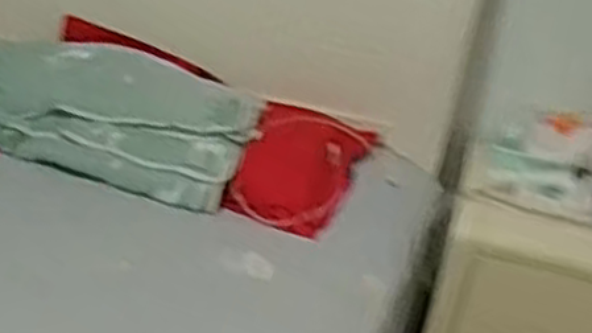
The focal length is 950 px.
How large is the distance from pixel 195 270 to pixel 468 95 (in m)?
0.76

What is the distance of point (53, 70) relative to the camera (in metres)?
1.89

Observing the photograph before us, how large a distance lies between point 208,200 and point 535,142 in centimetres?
78.7

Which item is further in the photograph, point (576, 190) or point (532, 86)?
point (532, 86)

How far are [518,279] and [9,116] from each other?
103.9 centimetres

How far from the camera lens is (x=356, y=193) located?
179.5 cm

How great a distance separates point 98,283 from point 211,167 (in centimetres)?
29.4

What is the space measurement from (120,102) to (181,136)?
0.765 feet

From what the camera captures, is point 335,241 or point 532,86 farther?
point 532,86

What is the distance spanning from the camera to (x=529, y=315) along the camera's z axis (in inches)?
74.16

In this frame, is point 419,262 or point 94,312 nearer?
point 94,312

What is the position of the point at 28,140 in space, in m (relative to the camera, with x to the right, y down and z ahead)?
(-0.517, -0.052, 1.790)

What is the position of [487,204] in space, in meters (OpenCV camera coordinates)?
(0.357, 0.073, 1.849)

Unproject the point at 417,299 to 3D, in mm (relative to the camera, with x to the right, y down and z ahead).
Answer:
(239, 265, 1922)

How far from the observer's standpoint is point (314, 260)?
163.5 centimetres

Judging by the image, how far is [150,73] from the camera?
1.94 m

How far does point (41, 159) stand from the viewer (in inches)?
69.47

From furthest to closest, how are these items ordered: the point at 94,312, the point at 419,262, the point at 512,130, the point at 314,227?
the point at 512,130 → the point at 419,262 → the point at 314,227 → the point at 94,312

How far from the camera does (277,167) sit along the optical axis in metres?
1.81

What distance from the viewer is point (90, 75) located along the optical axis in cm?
190.8

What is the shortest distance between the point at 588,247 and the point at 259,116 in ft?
2.20

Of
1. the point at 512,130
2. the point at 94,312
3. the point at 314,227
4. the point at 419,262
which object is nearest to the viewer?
the point at 94,312

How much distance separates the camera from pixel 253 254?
161.9 cm
